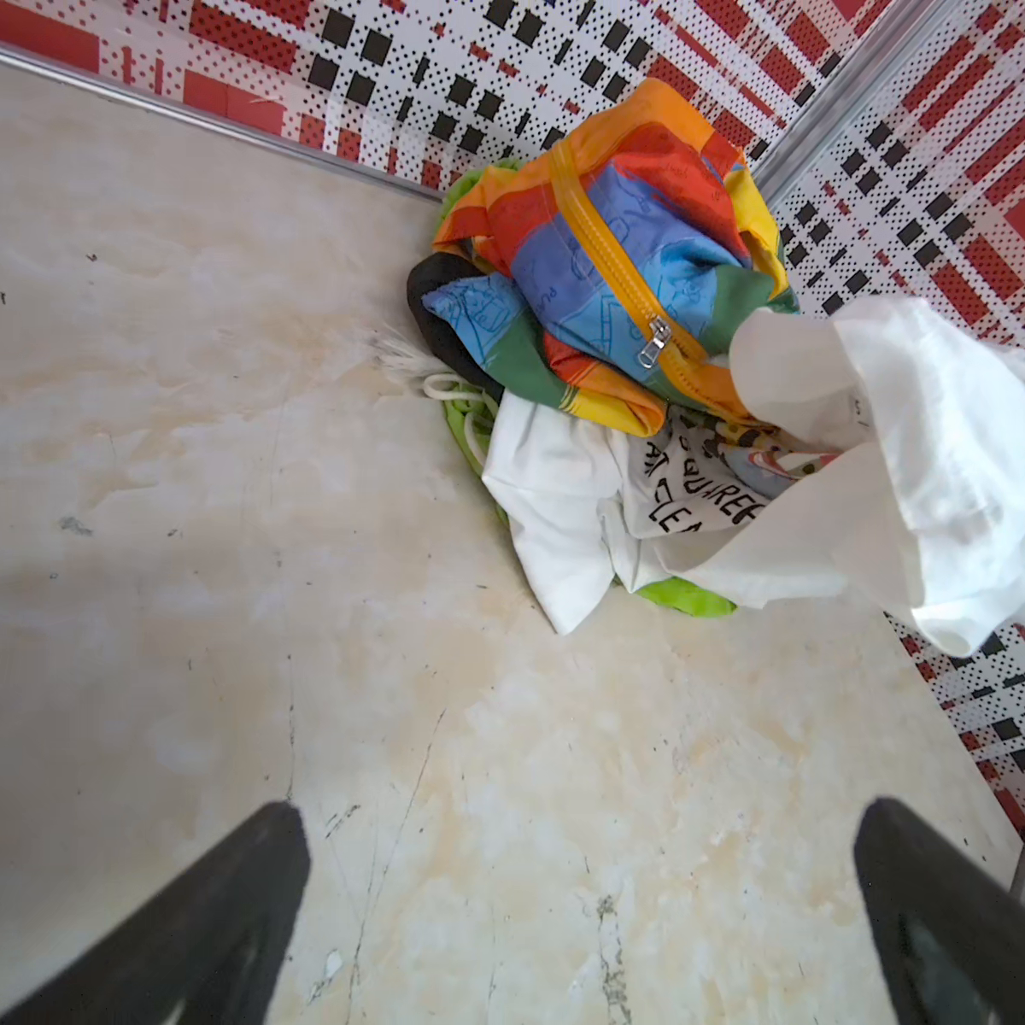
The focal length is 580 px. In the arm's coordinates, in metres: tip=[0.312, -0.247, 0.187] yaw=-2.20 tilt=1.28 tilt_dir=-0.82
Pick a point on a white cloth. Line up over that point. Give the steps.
White cloth: pixel (964, 424)
Spot straight below the gripper: (296, 977)
Error right in the picture ≈ 0.135 m
Error up in the picture ≈ 0.134 m
Picture right, in the arm's axes = (cos(yaw), sin(yaw)) = (cos(-2.20), sin(-2.20)) = (-0.589, -0.808)
Picture up, in the arm's axes = (-sin(yaw), cos(yaw)) = (0.808, -0.589)
Move = error right × picture right + error up × picture up = 0.135 × (-0.589, -0.808) + 0.134 × (0.808, -0.589) = (0.029, -0.188) m
Goal = tip + move = (0.312, -0.247) + (0.029, -0.188) = (0.341, -0.435) m
Distance to move = √(0.029² + (-0.188)²) = 0.190 m
Lined up already (within 0.02 m)? 0.190 ≥ 0.02, so no
